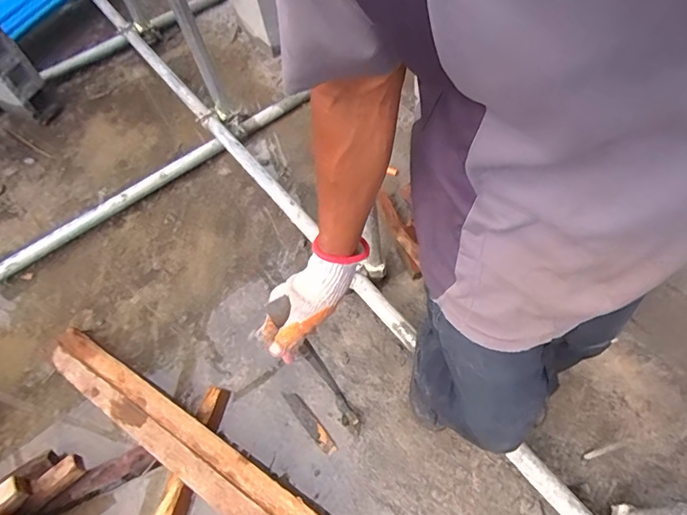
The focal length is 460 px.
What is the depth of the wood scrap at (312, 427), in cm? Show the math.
Opposite edges: (285, 392), (332, 452)
Real size ≈ 19.0 cm
Size in the image = √((332 − 285)² + (452 − 392)²) = 76 px
Distance from the camera = focal length × real size / size in the image = 460 × 19.0 / 76 = 115.0 cm
